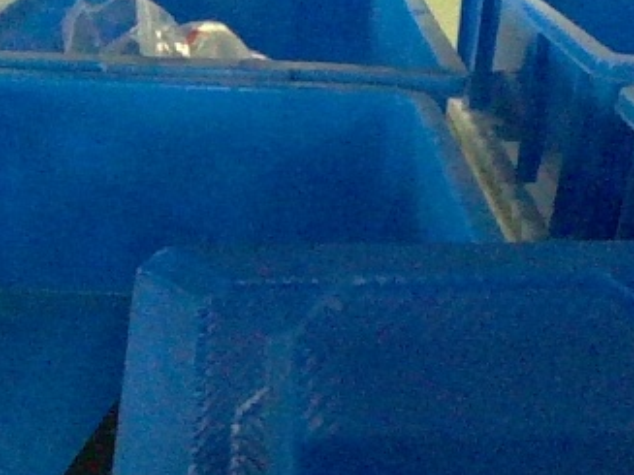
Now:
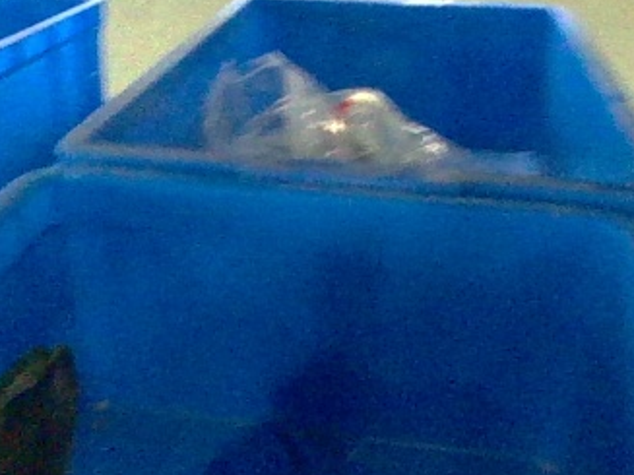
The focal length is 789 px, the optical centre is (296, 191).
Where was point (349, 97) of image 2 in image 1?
[198, 28]
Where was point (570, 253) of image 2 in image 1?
[376, 122]
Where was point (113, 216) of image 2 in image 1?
out of view
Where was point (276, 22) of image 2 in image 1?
out of view
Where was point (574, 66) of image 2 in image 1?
out of view
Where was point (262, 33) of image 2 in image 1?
out of view
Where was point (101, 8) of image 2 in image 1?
out of view
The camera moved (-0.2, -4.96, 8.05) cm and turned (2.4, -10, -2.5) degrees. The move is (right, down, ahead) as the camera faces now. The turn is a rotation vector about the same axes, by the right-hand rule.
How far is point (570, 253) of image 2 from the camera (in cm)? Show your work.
Match in image 1: (376, 122)
Lens distortion: small
Without the rotation = (376, 122) rotated by (-2.4, 10, 2.5) degrees = (521, 160)
Shift in y = 160 − 253 = -93 px
Pixels from centre = 160 − 191 = -31 px
Depth = (focal length × move down − pixels from centre × move ahead) / shift = (789 × (-4.96) − (-31) × 8.05) / (-93) = (-3913.44 − (-249.55)) / (-93) = -3663.89 / (-93) = 39.4 cm
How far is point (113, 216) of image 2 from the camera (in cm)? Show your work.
Match in image 1: out of view, so can't triangulate
Depth by eye ≈ 43.0 cm
